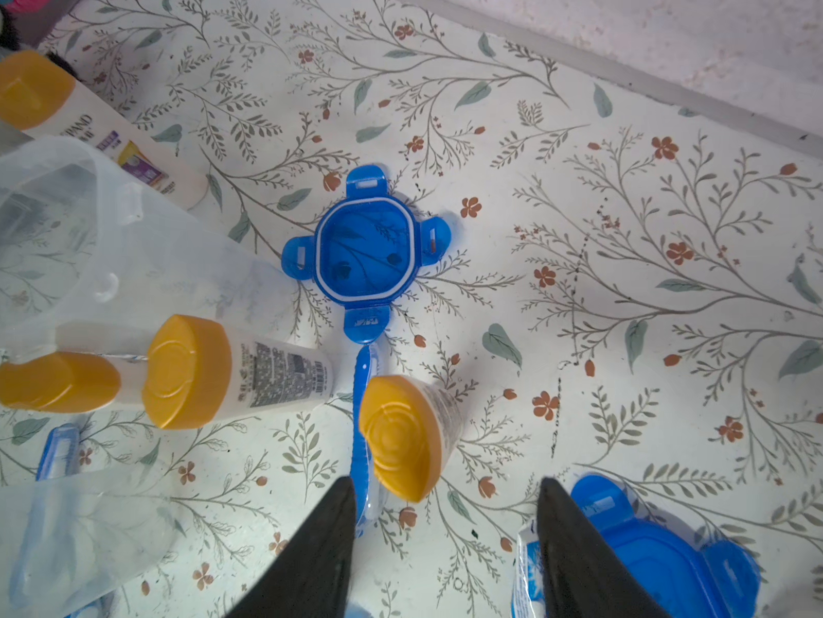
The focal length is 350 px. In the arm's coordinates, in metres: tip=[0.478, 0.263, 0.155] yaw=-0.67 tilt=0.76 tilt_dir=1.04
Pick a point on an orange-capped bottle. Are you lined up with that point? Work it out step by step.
Orange-capped bottle: at (406, 433)
Spot straight below the gripper: (475, 451)
Offset right in the image ≈ -0.017 m
Offset up in the image ≈ 0.015 m
Image right, in the arm's axes = (cos(yaw), sin(yaw)) = (cos(-0.67), sin(-0.67)) = (0.784, -0.621)
Image up, in the arm's axes = (-sin(yaw), cos(yaw)) = (0.621, 0.784)
Move = offset right × image right + offset up × image up = -0.017 × (0.784, -0.621) + 0.015 × (0.621, 0.784) = (-0.004, 0.022) m
Target = tip + move = (0.478, 0.263) + (-0.004, 0.022) = (0.474, 0.285) m
Distance to move = √((-0.004)² + 0.022²) = 0.022 m
Lined up (within 0.02 m)? 0.022 ≥ 0.02, so no
